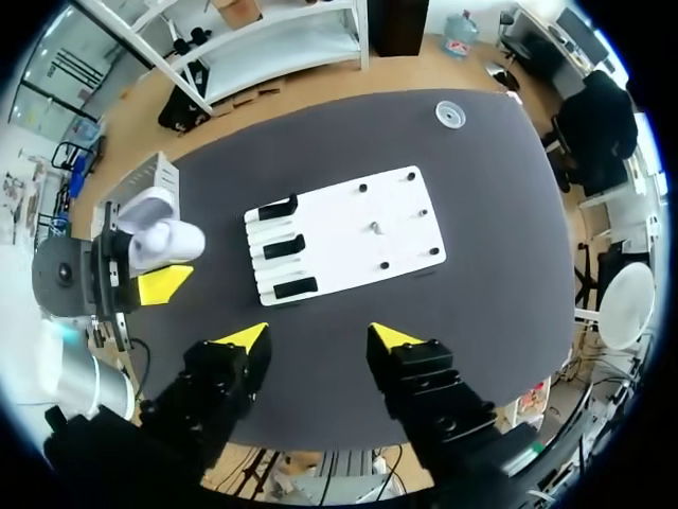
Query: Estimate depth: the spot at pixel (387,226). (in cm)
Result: 32.5 cm
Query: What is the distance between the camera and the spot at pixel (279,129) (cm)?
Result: 37.1 cm
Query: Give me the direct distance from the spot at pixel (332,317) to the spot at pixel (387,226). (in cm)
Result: 16.1 cm
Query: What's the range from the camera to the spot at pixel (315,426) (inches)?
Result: 12.5 in
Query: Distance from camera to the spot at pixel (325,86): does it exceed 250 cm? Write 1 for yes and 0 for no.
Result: 0
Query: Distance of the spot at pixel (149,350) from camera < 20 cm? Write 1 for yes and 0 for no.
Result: 0
